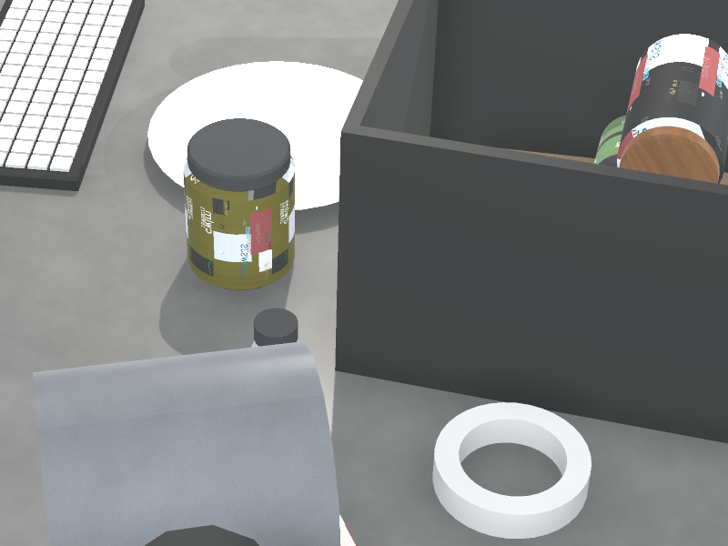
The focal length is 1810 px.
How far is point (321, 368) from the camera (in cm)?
137.1
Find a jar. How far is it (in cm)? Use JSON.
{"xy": [678, 110], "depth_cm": 128.0}
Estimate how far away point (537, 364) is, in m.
1.317
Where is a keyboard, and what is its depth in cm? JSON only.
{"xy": [58, 85], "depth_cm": 162.9}
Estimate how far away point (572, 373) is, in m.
1.314
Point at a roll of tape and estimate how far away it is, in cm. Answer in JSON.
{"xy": [503, 508], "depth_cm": 123.2}
